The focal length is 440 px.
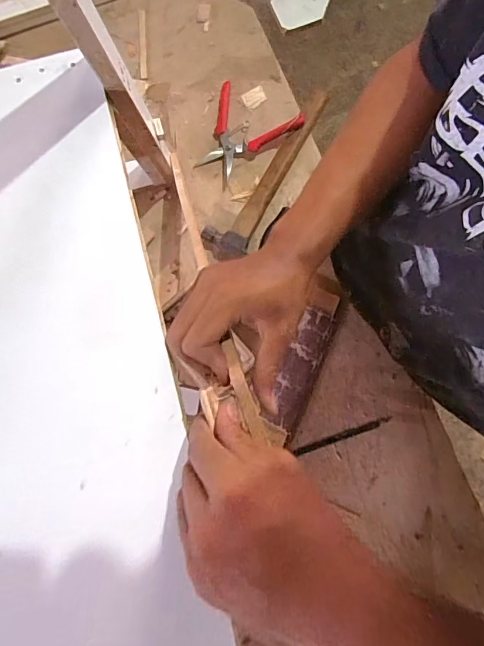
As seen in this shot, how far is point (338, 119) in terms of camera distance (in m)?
1.33

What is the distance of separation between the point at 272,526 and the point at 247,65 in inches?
25.63

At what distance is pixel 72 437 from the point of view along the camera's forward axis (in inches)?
14.90

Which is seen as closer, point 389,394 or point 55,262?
point 55,262

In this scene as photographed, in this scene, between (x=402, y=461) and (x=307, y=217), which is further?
(x=402, y=461)

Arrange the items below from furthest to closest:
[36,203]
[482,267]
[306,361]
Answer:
[306,361]
[36,203]
[482,267]

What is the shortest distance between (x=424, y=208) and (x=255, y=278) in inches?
6.33

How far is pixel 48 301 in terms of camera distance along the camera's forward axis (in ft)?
1.23

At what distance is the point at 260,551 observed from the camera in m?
0.29

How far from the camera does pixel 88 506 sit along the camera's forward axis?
377mm

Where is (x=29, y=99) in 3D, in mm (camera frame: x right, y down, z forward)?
(-199, -209, 369)

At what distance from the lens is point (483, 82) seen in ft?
0.74

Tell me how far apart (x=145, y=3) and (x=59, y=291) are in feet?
1.98

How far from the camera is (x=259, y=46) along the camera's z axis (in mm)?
645

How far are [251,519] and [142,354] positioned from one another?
5.82 inches

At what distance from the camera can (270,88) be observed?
0.65 meters

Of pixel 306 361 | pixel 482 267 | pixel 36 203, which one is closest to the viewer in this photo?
pixel 482 267

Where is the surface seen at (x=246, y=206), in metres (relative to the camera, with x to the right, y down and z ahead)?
(0.008, -0.185, 0.642)

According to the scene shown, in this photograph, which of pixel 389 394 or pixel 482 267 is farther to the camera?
pixel 389 394

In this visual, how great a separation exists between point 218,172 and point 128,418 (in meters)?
0.42

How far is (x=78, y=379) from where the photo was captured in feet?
1.24

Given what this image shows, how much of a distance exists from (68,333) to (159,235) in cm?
33.3

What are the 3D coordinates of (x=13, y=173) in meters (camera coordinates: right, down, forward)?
(-0.205, -0.139, 0.376)
